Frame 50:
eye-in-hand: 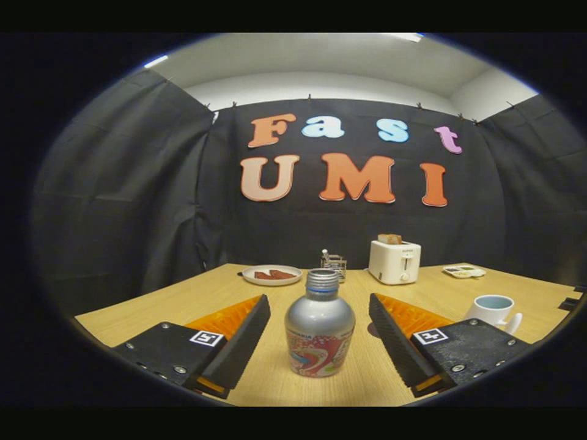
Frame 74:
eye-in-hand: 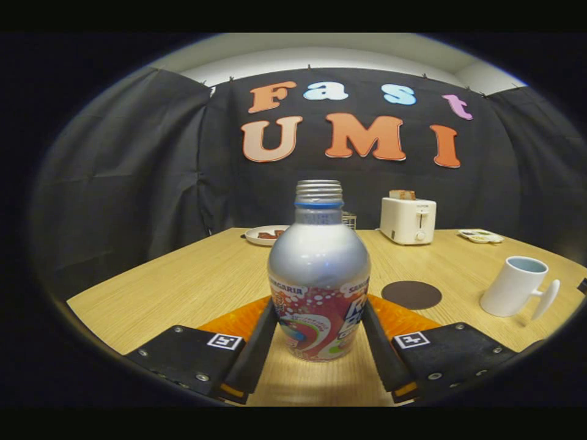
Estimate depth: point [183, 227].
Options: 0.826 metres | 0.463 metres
0.826 metres
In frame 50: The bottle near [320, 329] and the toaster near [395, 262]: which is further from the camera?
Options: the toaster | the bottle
the toaster
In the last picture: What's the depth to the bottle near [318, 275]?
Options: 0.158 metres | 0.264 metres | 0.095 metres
0.095 metres
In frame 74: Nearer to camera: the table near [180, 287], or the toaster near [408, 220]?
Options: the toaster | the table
the table
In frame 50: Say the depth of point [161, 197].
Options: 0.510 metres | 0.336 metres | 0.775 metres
0.775 metres
